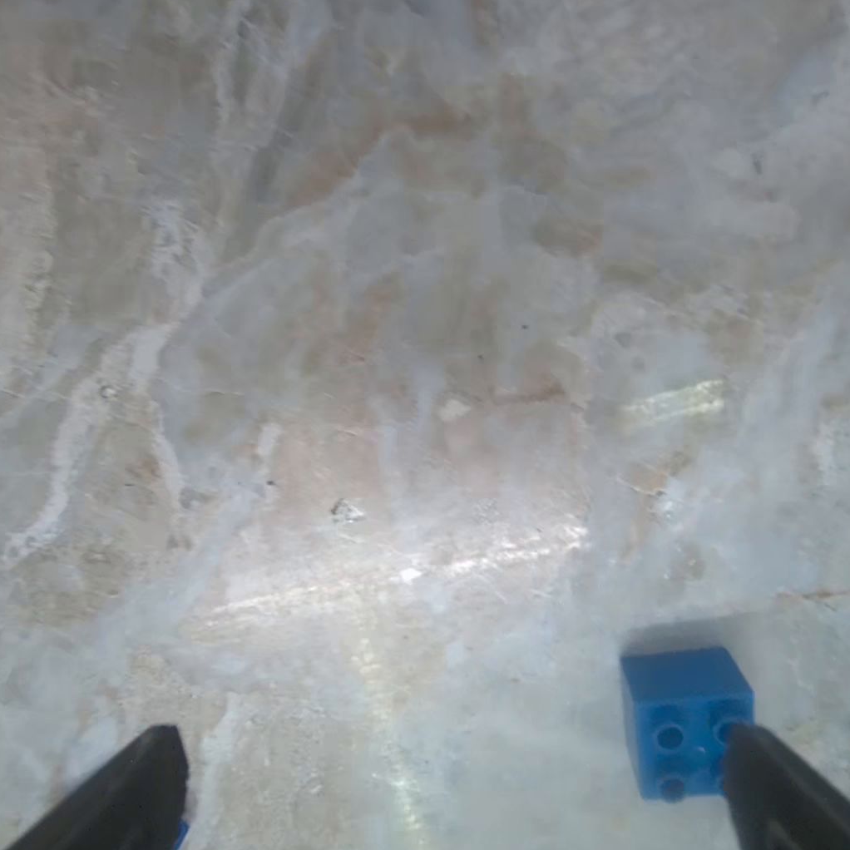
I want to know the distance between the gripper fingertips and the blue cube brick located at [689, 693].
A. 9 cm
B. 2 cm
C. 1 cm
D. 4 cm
A.
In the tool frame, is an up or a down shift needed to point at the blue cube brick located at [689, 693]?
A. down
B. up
A.
